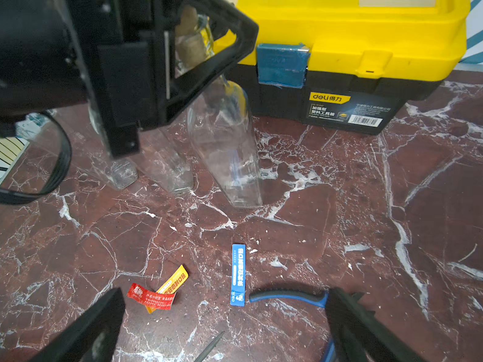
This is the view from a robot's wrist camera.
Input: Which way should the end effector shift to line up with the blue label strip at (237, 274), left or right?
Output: right
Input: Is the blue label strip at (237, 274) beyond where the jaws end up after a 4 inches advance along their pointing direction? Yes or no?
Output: yes
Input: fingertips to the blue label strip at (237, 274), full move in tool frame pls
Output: 0.8 inches right, 6.8 inches down, 6.3 inches forward
